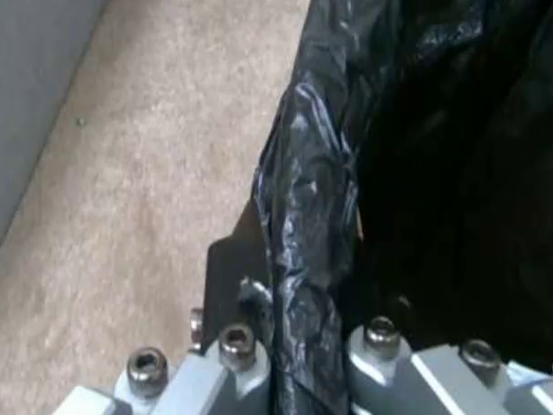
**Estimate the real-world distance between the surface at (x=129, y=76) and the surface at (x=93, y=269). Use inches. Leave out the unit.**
9.0

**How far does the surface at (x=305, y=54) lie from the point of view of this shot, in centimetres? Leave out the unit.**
13.1

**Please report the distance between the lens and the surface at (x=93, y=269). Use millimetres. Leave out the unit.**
452

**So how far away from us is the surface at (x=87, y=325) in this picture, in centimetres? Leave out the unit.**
42.2

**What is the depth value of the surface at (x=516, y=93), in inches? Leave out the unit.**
9.2

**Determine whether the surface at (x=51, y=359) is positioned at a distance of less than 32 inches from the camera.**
yes

